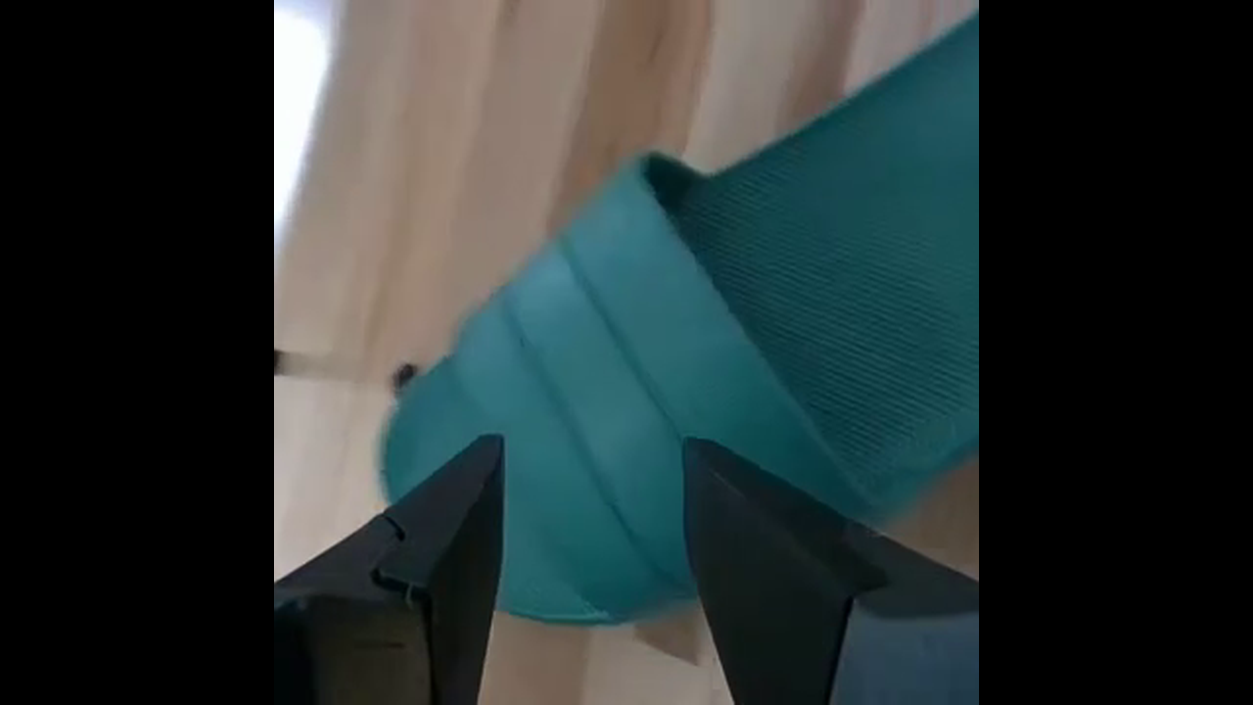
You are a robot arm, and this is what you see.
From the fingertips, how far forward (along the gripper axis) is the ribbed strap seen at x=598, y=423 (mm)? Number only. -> 30
